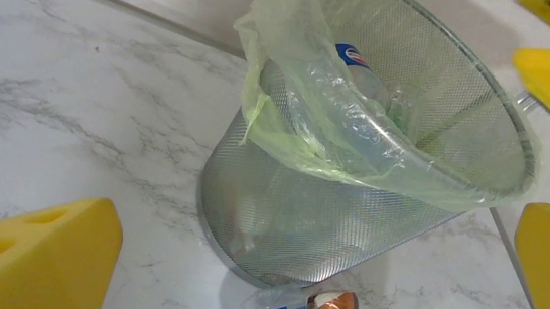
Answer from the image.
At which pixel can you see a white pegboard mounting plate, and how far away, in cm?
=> I'd need a view that shows the white pegboard mounting plate, and this one doesn't.
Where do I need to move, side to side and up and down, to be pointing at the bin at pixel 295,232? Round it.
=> Slide 2 centimeters to the left and 21 centimeters down.
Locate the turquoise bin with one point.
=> There isn't a turquoise bin in this view.
